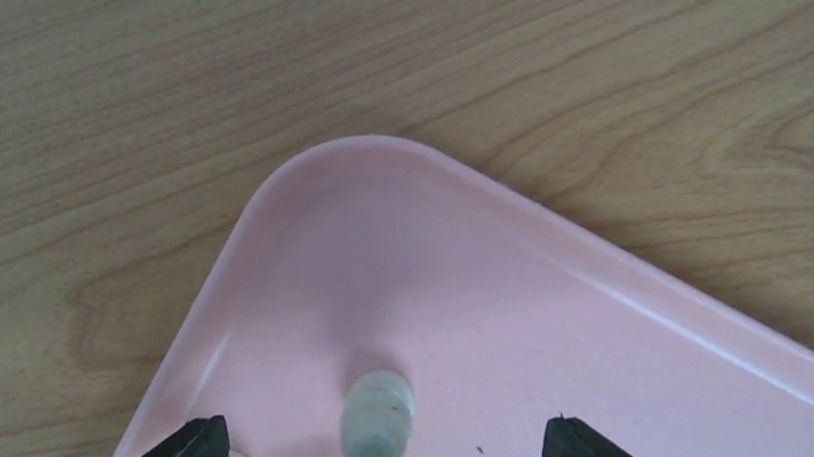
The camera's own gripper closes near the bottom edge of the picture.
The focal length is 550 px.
Your fingertips get to the pink tray at pixel x=378, y=254 if you move the hand 0.002 m left, 0.013 m up and 0.056 m forward.
